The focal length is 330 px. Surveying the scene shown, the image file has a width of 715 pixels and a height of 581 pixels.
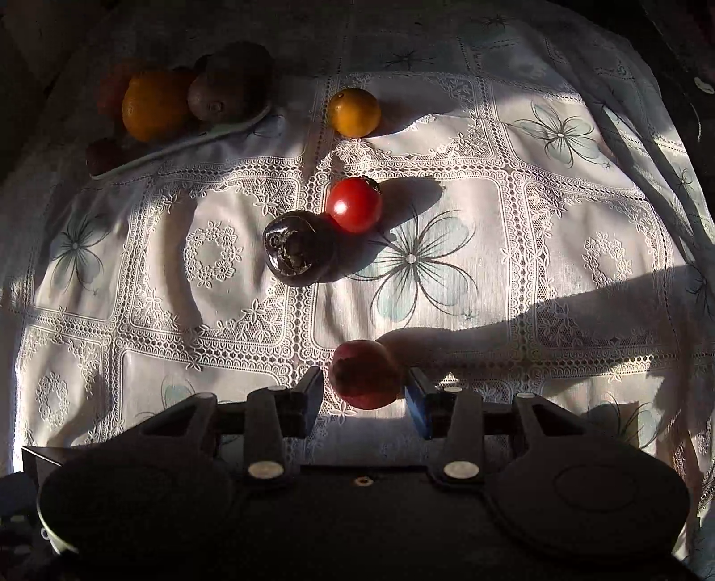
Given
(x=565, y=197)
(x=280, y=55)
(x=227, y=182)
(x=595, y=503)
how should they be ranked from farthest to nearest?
(x=280, y=55)
(x=227, y=182)
(x=565, y=197)
(x=595, y=503)

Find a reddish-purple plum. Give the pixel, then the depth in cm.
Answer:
(365, 380), 15.8 cm

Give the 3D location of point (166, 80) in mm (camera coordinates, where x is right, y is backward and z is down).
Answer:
(-161, -193, -175)

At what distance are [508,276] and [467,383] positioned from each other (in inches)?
2.53

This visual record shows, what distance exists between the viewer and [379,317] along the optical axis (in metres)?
0.19

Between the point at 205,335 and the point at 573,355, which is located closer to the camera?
the point at 573,355

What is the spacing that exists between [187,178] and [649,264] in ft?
1.13

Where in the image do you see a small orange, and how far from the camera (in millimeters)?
(354, 112), 204 millimeters

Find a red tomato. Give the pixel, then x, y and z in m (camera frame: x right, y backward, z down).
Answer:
(354,204), at (-0.006, -0.181, -0.051)

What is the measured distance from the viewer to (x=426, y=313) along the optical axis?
0.607 ft

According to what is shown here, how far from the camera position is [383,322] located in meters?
0.19

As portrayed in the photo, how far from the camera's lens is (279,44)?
296 millimetres

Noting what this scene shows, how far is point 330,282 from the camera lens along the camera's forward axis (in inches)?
7.84

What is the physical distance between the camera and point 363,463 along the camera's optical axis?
168 millimetres

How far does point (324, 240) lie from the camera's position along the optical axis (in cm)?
18.5

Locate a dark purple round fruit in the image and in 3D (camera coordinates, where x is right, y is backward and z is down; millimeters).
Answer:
(297, 248), at (-37, -180, -26)

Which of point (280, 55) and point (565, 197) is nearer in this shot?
point (565, 197)

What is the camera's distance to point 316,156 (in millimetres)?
219

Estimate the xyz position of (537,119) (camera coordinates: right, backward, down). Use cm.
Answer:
(14.8, -22.9, -15.1)

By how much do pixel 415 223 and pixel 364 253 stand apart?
0.117 feet

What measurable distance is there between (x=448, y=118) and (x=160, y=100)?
22.9 cm
